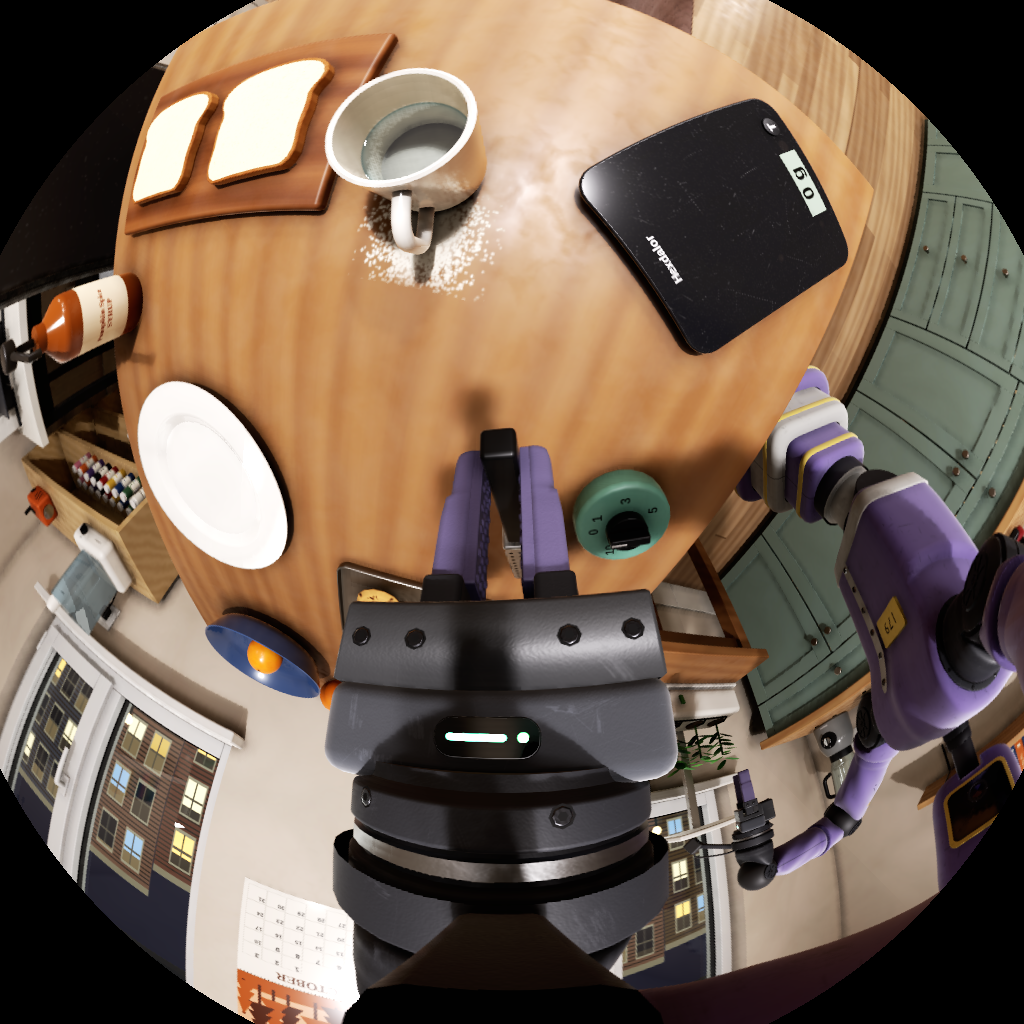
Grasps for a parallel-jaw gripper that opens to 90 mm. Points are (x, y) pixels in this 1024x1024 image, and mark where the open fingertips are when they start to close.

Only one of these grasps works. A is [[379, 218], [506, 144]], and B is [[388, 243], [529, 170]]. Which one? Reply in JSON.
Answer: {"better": "A", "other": "slips"}

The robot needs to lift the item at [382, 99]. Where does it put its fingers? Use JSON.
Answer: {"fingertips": [[357, 198], [493, 120]]}

